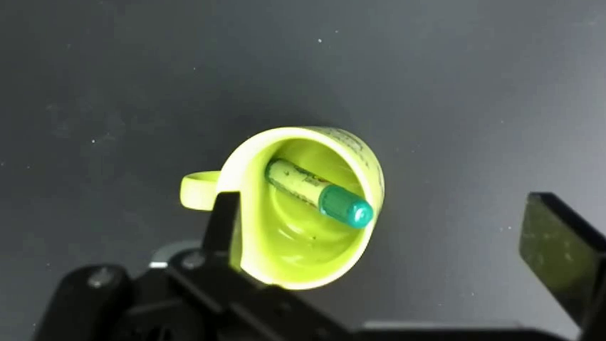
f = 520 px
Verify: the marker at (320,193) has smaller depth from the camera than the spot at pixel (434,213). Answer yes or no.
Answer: Yes
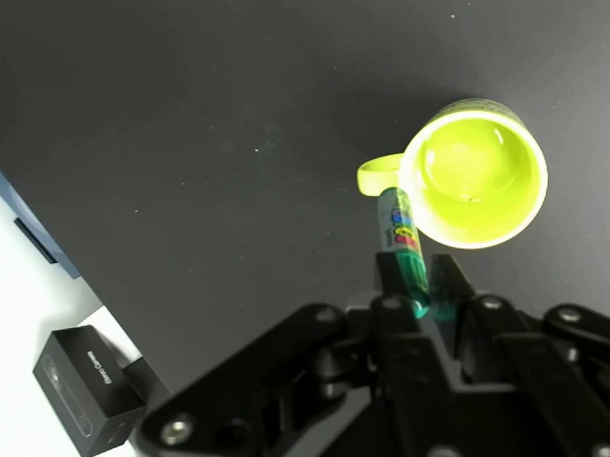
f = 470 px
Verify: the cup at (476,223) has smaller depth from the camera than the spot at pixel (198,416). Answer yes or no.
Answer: No
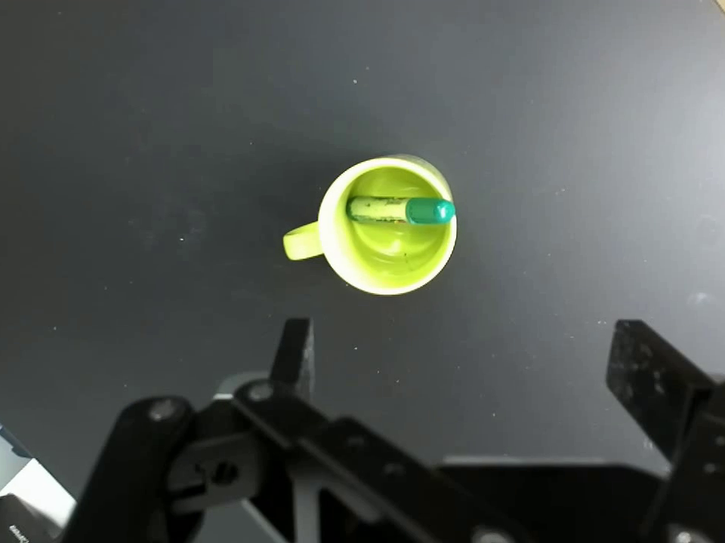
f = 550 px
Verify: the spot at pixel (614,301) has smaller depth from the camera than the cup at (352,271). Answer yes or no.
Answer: No
